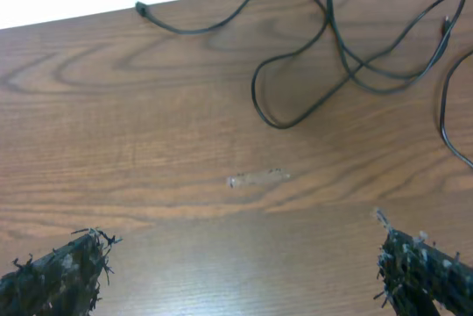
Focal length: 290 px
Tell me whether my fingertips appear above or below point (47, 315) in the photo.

above

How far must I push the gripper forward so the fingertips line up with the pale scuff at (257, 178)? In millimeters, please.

about 257 millimeters

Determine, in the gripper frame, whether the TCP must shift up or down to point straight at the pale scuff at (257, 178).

down

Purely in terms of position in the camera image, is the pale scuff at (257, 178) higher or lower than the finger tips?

higher

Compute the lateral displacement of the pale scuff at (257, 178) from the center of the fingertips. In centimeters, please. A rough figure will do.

3 centimeters right

